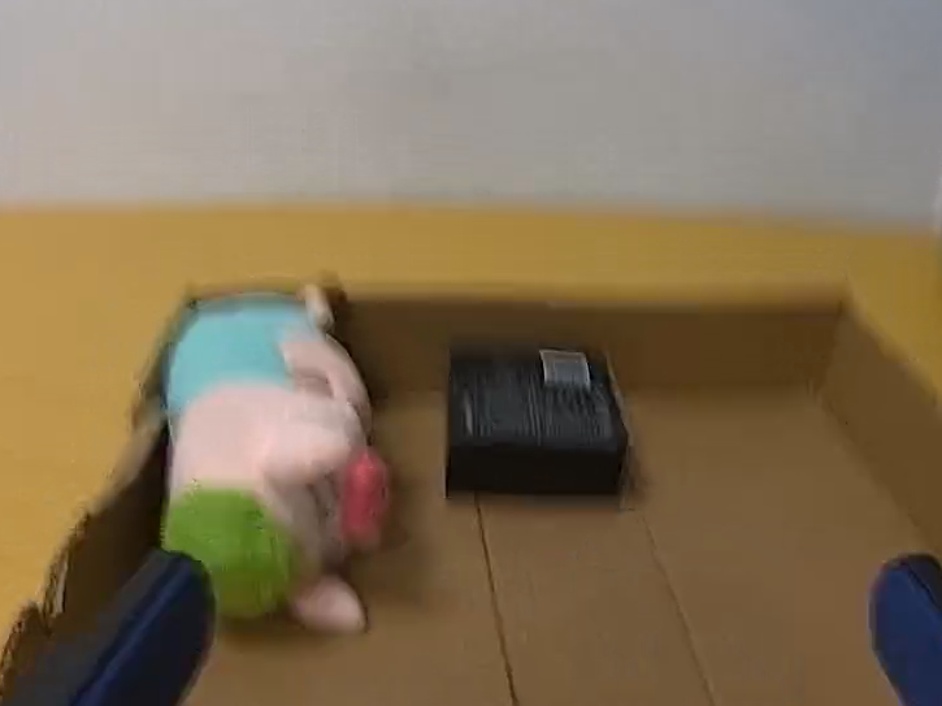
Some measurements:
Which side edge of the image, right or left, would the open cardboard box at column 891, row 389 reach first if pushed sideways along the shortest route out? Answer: Right.
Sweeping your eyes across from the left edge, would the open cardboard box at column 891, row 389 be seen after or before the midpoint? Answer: After.
